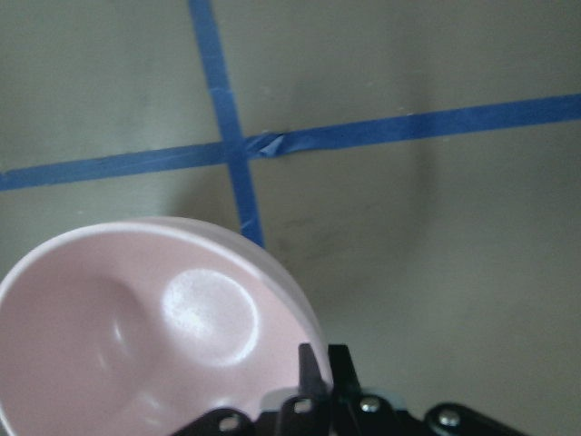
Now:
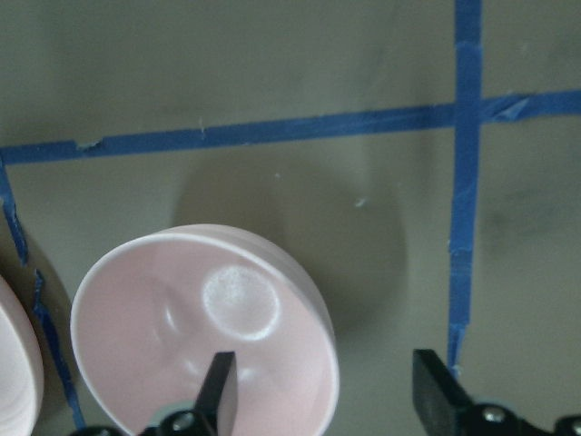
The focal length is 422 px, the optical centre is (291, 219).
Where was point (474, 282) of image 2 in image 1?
hidden
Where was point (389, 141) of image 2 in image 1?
[172, 178]
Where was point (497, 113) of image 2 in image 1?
[260, 149]
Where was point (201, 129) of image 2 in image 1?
[2, 172]
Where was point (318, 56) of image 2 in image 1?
[91, 103]
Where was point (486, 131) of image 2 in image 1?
[254, 166]
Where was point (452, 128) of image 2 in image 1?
[225, 164]
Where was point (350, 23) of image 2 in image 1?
[113, 71]
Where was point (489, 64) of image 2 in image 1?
[243, 105]
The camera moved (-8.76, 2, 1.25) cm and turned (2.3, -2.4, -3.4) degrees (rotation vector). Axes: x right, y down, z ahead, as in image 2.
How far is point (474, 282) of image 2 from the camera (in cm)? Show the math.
In image 1: hidden, so can't triangulate
Estimated depth: about 19.6 cm
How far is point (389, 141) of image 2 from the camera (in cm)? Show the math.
In image 1: (172, 178)
Lens distortion: small
With the camera's turn undone = (172, 178) rotated by (-2.3, 2.4, 3.4) degrees = (193, 189)
Shift in x = 193 - 389 = -196 px
Pixels from centre = 193 - 291 = -98 px
Depth = (focal length * move right - pixels from centre * move ahead) / shift = (422 * (-8.76) - (-98) * 1.25) / (-196) = (-3696.72 - (-122.5)) / (-196) = -3574.22 / (-196) = 18.2 cm
